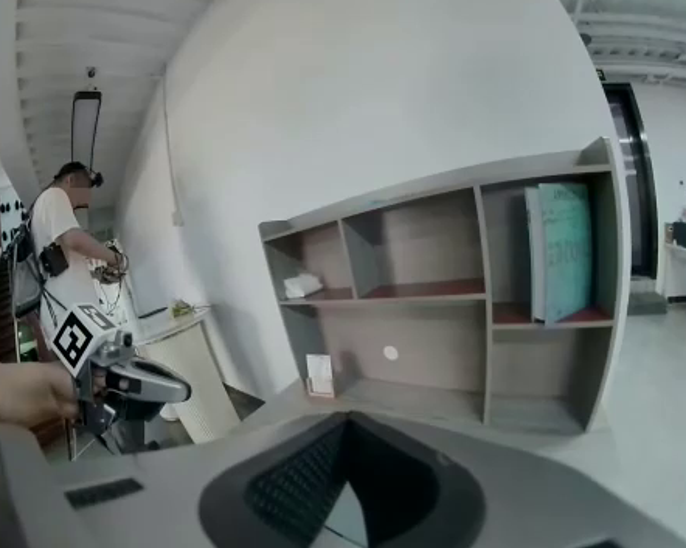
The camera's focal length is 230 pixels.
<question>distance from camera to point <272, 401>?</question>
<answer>76 cm, roughly.</answer>
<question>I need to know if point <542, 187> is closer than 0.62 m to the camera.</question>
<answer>yes</answer>
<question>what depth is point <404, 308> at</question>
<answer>It's 66 cm away.</answer>
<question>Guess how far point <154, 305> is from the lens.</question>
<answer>It's about 230 cm away.</answer>
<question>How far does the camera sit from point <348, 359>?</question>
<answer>About 83 cm from the camera.</answer>
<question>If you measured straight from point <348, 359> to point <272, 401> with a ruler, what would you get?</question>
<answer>Approximately 32 cm.</answer>
